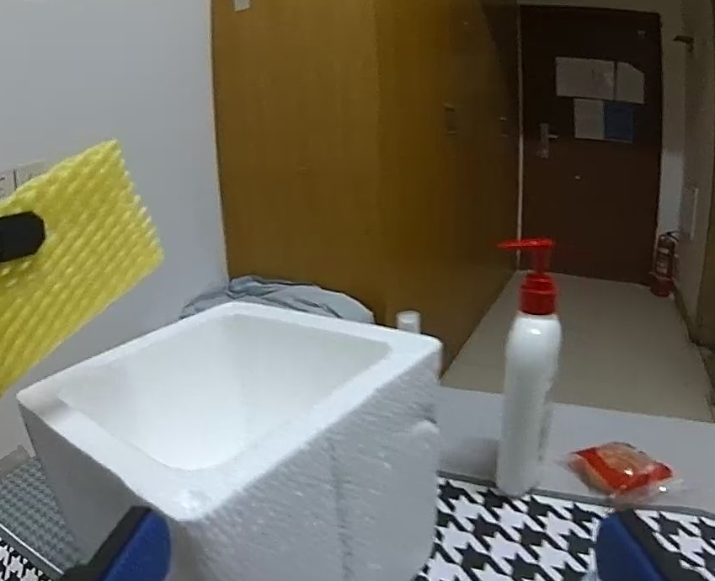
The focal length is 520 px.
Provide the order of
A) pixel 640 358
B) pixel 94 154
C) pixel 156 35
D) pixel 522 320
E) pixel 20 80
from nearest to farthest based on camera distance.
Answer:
pixel 94 154 < pixel 522 320 < pixel 20 80 < pixel 156 35 < pixel 640 358

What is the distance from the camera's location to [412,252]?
5.706 ft

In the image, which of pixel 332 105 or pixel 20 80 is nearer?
pixel 20 80

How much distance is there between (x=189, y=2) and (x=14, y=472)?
1500 millimetres

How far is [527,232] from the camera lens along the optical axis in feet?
12.313

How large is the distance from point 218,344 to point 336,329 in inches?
3.74

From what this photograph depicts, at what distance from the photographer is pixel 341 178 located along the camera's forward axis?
1493mm

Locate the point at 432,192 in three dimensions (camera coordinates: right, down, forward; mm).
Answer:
(273, -367, 1880)

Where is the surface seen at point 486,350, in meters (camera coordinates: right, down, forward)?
(0.634, 0.290, 2.477)

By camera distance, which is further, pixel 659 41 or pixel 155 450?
pixel 659 41

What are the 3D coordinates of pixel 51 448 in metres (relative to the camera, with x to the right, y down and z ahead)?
(-0.152, 0.072, 0.213)

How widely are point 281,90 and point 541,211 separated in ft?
8.837

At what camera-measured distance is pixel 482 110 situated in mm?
2475

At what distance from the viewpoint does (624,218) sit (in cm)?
339.1

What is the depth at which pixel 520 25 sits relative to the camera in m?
3.328

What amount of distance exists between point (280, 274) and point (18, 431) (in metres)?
0.952

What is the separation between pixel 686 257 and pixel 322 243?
249.2 centimetres

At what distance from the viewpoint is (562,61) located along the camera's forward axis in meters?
3.270

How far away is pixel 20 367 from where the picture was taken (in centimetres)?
18.5

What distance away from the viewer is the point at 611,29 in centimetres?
303.4

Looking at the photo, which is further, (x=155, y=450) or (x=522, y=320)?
(x=522, y=320)

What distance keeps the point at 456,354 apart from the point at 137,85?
5.916ft

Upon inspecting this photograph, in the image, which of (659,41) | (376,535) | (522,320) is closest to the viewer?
(376,535)
